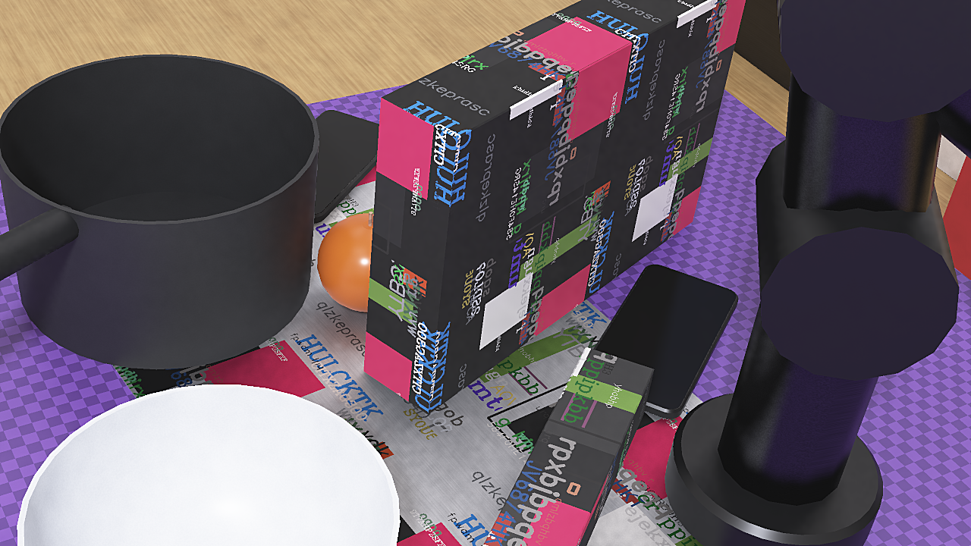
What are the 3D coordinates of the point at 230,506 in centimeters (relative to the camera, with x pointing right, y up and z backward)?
(-14.1, -12.9, -74.9)

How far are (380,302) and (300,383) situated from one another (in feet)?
0.261

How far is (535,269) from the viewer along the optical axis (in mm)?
869

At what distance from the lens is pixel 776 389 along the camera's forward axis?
72.7 centimetres

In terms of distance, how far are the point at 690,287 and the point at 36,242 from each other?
449 mm

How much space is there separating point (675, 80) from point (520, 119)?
0.178 metres

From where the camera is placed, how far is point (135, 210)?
0.977 meters

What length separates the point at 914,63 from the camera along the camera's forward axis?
1.906 feet

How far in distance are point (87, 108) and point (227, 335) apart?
0.664ft

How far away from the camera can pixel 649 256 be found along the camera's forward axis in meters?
1.005

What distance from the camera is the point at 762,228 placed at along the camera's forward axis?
2.295ft

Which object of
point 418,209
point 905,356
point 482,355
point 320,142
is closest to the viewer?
point 905,356

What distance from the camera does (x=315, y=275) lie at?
945 mm

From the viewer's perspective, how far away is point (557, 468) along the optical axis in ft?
2.510

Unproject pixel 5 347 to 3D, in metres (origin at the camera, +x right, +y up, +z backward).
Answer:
(-0.303, -0.047, -0.857)

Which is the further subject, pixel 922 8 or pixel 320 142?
pixel 320 142
